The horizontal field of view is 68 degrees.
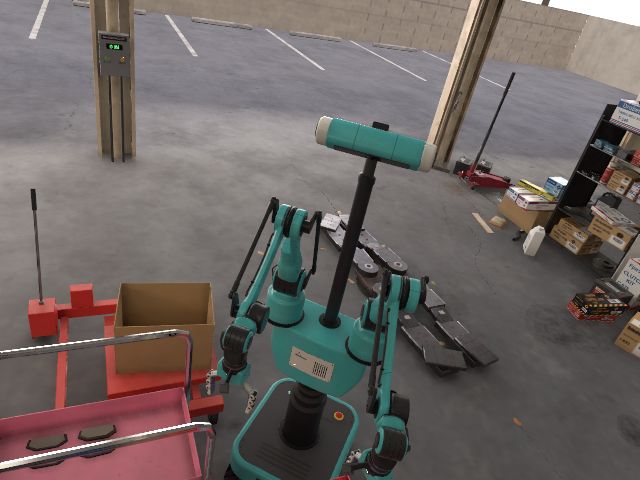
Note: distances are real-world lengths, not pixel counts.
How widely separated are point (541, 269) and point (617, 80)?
638.09 inches

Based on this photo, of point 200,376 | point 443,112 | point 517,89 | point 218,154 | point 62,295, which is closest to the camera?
point 200,376

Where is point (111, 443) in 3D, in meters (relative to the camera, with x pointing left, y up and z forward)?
(0.567, -0.554, 1.288)

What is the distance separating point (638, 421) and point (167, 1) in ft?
43.591

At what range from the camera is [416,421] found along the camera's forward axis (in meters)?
2.665

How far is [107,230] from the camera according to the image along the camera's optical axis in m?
3.668

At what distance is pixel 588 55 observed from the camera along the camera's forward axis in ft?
58.436

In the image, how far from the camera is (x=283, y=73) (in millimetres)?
9201

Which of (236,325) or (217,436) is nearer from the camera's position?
(236,325)

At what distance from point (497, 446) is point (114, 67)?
4.165 m

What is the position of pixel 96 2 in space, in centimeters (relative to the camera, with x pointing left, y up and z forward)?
(193.3, 205.4, 409.2)

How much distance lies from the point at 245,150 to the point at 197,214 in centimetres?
166.3

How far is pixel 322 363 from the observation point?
1.803 meters

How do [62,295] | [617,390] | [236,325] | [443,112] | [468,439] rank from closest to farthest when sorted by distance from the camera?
[236,325] < [468,439] < [62,295] < [617,390] < [443,112]

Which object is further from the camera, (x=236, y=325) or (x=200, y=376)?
(x=200, y=376)

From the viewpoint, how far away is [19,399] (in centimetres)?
232.4

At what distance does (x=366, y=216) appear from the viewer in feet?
15.405

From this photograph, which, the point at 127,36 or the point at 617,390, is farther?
the point at 127,36

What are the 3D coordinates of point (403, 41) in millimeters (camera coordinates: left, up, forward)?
(-2724, 6476, 15437)

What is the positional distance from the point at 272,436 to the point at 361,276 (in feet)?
5.768

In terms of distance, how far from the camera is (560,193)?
500.3 centimetres

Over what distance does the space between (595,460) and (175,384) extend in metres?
2.348

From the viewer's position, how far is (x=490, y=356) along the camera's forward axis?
10.192 ft
